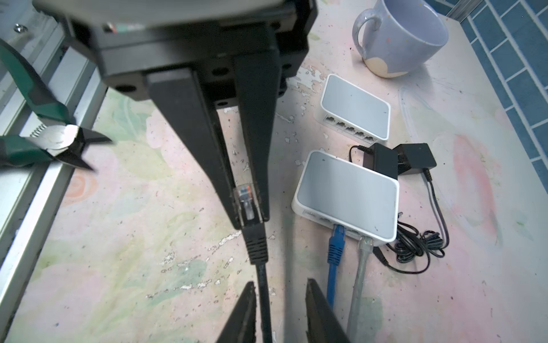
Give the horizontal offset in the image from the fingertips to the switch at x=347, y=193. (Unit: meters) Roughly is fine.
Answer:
Right: 0.07 meters.
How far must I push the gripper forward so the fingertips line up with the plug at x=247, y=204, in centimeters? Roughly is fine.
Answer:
3 centimeters.
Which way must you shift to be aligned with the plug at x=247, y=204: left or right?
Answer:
Left.
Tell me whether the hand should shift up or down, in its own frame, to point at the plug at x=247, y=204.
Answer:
Up.
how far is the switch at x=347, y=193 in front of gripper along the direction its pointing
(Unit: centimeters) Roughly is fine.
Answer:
11 centimeters.
